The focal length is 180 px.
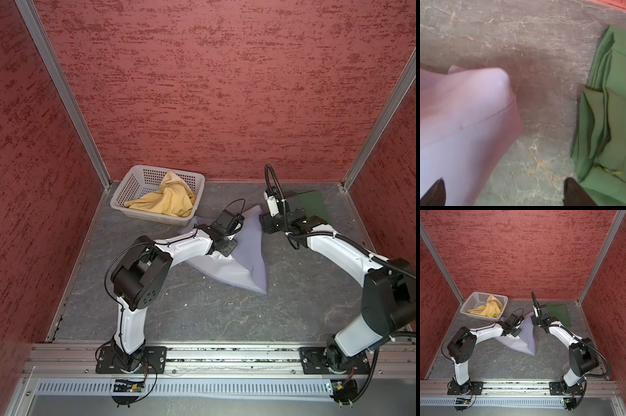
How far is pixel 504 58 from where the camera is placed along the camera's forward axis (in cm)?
28.4

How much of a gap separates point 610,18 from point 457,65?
0.29m

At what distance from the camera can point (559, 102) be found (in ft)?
0.92

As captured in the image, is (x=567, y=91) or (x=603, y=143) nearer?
(x=603, y=143)

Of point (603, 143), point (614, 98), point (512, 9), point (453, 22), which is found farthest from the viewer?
point (512, 9)

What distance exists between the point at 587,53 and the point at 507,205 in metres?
0.25

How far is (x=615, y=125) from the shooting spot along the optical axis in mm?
248

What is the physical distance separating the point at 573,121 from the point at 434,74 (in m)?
0.22

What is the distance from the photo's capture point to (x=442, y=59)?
26.6 cm

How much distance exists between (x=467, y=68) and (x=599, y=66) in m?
0.21

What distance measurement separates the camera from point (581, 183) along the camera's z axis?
238 mm

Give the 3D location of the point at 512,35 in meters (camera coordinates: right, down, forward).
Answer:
(-0.020, -0.110, 0.298)

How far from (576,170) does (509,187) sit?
0.309 feet

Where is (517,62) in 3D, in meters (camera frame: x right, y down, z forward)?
(-0.010, -0.062, 0.286)

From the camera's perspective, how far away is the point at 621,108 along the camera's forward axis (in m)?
0.26

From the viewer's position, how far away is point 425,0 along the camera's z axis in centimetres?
28.9

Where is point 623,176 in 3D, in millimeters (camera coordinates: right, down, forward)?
(119, 82, 236)

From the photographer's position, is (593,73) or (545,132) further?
(593,73)

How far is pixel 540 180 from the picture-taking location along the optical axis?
0.806 feet

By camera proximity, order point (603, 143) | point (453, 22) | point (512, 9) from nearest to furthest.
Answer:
point (603, 143) → point (453, 22) → point (512, 9)

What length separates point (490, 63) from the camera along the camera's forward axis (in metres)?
0.28

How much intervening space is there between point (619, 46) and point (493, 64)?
0.20 meters

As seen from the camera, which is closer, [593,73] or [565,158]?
[565,158]
